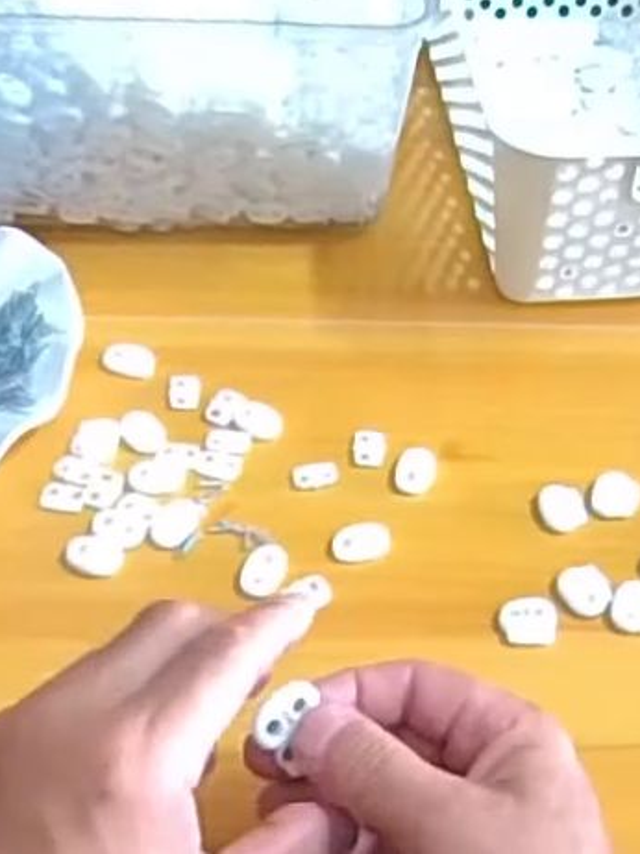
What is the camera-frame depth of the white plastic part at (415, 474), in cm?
51.7
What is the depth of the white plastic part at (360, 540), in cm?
49.0
